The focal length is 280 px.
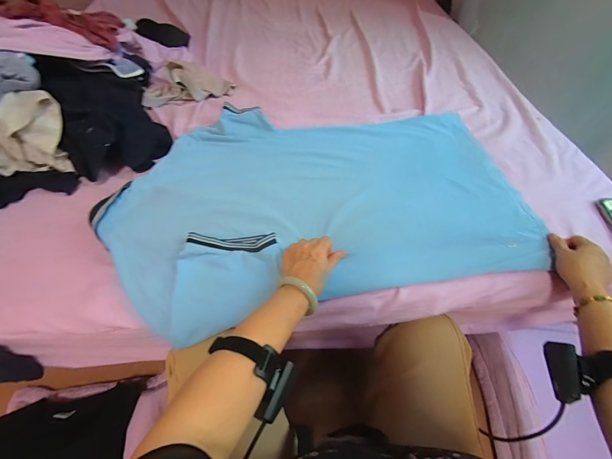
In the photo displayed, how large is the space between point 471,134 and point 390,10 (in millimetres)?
804

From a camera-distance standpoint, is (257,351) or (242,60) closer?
(257,351)

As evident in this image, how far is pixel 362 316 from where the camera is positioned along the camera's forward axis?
1.519 ft

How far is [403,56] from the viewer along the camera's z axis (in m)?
0.921

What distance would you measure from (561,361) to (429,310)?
172 mm

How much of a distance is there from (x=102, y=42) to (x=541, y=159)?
106.9 centimetres

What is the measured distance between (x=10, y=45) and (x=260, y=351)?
779 mm

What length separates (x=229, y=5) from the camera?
113.2 cm

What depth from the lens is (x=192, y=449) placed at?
240mm

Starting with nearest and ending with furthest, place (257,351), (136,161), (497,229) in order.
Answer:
(257,351)
(497,229)
(136,161)

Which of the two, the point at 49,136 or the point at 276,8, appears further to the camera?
the point at 276,8

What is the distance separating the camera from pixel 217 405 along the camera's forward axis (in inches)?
10.87

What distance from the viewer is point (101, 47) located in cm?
67.5

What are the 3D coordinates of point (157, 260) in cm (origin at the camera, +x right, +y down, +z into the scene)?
(-23.7, 4.9, 46.3)

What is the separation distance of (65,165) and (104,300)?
0.299 m

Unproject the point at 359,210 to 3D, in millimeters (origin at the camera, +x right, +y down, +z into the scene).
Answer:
(105, -37, 551)

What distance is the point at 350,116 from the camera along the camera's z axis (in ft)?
2.352

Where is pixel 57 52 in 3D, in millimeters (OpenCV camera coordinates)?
(-536, -383, 622)

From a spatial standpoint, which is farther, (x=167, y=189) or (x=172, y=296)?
(x=167, y=189)

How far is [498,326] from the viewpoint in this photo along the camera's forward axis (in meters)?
0.597

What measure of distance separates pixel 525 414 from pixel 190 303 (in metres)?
0.838

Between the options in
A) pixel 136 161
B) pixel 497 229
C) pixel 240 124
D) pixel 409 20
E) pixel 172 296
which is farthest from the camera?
pixel 409 20

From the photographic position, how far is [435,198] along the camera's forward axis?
55.4 cm
